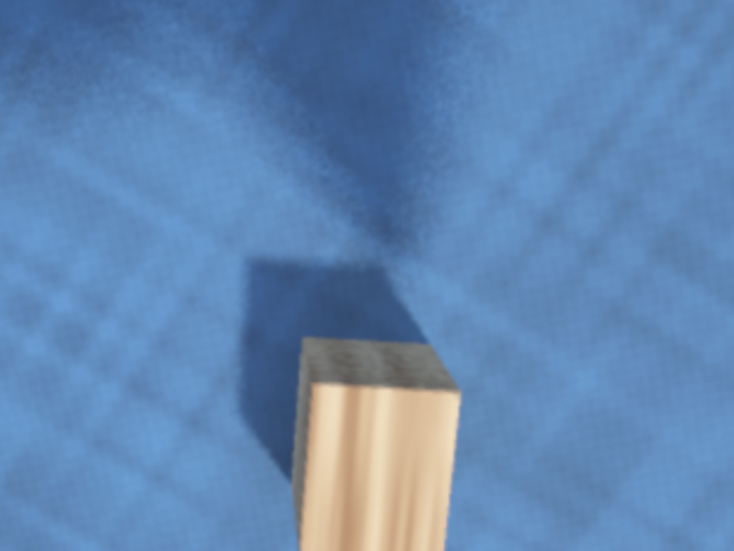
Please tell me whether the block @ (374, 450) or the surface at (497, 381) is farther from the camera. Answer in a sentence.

Comparing the surface at (497, 381) and the block @ (374, 450), the more distant object is the surface at (497, 381).

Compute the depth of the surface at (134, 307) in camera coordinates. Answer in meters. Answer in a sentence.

In this image, the depth of the surface at (134, 307) is roughly 0.155 meters.

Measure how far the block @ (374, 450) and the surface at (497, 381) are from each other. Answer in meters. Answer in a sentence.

From the block @ (374, 450) to the surface at (497, 381) it is 0.031 meters.

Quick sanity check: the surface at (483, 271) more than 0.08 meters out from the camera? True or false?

True

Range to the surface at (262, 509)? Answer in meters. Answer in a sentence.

The photo places the surface at (262, 509) at a depth of 0.164 meters.

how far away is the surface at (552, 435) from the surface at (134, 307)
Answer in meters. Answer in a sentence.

Measured in 3D, the distance from the surface at (134, 307) to the surface at (552, 435) is 0.067 meters.

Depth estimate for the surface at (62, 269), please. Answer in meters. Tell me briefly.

The surface at (62, 269) is at a depth of 0.152 meters.

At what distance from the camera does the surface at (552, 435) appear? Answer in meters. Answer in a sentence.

Seen from the camera, the surface at (552, 435) lies at a depth of 0.166 meters.

